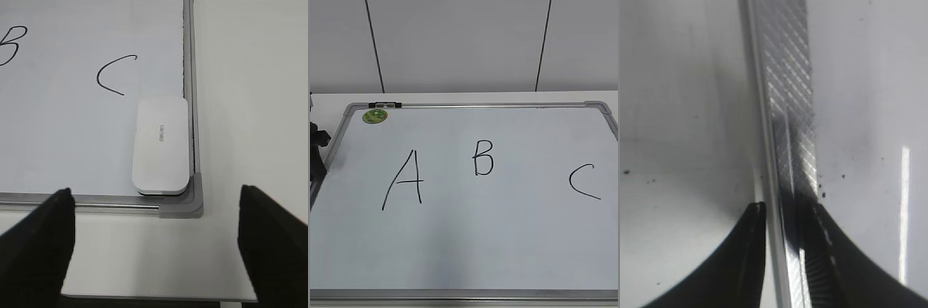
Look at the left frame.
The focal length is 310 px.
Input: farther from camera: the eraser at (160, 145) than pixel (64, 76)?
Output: no
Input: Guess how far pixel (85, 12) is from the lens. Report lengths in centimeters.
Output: Estimated at 53.4 centimeters.
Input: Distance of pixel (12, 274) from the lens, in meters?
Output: Somewhere near 0.073 meters.
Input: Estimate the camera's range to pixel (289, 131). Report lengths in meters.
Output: Maybe 0.387 meters.
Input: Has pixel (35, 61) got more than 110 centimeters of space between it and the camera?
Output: no
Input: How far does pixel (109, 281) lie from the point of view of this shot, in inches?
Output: Close to 12.0 inches.
